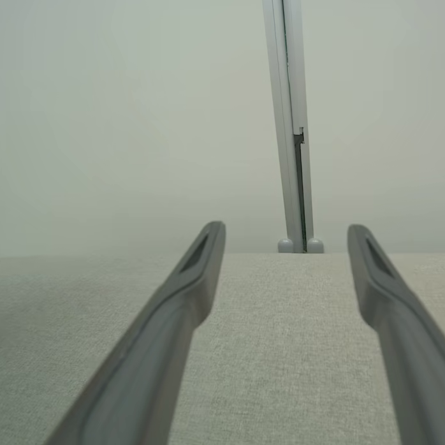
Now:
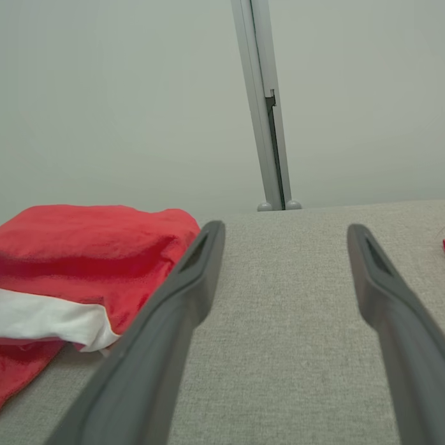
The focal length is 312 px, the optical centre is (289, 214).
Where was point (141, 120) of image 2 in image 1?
[169, 151]
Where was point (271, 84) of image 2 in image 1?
[301, 122]
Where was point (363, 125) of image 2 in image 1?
[391, 168]
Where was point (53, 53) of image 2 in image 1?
[92, 82]
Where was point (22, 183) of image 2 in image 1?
[49, 204]
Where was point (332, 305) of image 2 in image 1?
[366, 379]
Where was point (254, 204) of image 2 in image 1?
[274, 240]
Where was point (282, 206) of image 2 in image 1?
[304, 245]
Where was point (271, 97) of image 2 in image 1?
[299, 134]
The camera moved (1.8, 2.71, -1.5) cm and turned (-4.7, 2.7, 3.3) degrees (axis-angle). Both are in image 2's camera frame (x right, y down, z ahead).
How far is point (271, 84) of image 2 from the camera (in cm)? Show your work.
Match in image 1: (301, 122)
Lens distortion: small
With the camera's turn undone = (301, 122) rotated by (4.7, -2.7, -3.3) degrees = (280, 93)
Parallax in x = 280 - 271 = 9 px, too small to triangulate
Estimated depth ≈ 63.5 cm
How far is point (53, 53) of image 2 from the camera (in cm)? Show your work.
Match in image 1: (92, 82)
Lens distortion: too large to triangulate
Estimated depth ≈ 65.0 cm
